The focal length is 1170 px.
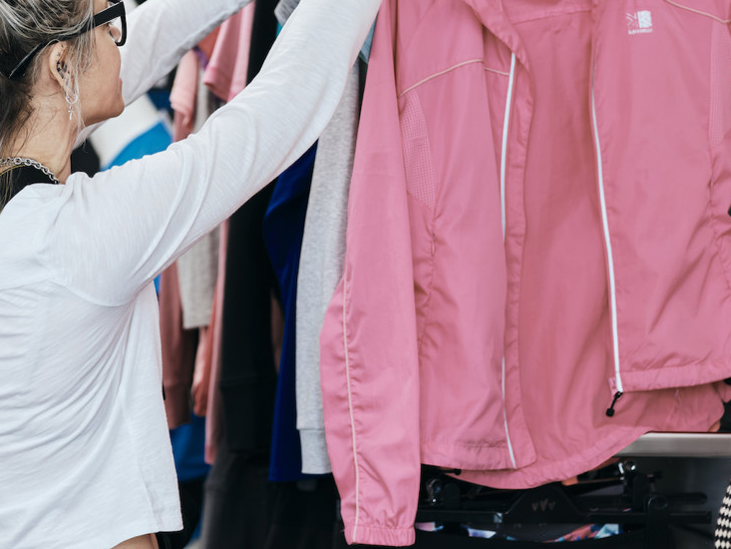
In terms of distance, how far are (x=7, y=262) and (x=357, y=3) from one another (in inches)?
20.1

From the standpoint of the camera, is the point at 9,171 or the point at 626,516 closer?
the point at 9,171

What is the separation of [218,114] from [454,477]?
0.62 m

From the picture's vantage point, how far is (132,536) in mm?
1251

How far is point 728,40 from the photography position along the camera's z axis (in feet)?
5.36

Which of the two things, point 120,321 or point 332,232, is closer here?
point 120,321

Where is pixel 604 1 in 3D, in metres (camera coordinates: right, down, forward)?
(0.33, -0.38, 1.63)

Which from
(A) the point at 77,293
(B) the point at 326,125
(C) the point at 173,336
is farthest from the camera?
(C) the point at 173,336

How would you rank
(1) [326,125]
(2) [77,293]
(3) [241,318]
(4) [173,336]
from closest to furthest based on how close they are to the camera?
(2) [77,293], (1) [326,125], (3) [241,318], (4) [173,336]

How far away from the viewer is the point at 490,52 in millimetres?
1624

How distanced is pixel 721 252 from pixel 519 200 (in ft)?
0.90

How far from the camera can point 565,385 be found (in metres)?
1.66

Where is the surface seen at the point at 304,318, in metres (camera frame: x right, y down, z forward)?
(-0.08, 0.06, 1.62)

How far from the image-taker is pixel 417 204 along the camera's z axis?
61.8 inches

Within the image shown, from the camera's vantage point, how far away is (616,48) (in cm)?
162

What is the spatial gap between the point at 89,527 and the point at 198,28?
0.80 meters

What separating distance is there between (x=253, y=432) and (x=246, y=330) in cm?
16

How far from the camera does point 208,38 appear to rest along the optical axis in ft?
7.10

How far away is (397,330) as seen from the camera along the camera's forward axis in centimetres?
152

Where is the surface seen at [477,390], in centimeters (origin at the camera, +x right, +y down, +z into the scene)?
(14, 15, 155)

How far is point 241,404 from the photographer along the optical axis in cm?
184

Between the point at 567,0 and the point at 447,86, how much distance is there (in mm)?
234
